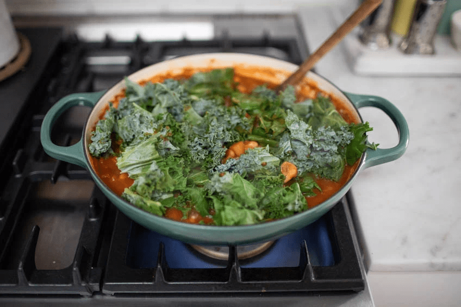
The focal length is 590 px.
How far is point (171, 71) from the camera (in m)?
0.79
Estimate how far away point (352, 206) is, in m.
0.70
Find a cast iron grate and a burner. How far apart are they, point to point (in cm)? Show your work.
Cast iron grate: pixel (236, 271), depth ≈ 61.4 cm
Burner: pixel (241, 250), depth ≈ 66.2 cm
Difference across the image ≈ 1.5 cm
Depth difference = 66.2 - 61.4 = 4.8 cm
Total distance = √(difference across the image² + depth difference²) = √(1.5² + 4.8²) = 5.0 cm
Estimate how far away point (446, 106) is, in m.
0.83
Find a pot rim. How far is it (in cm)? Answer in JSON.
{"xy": [219, 229], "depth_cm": 56.1}
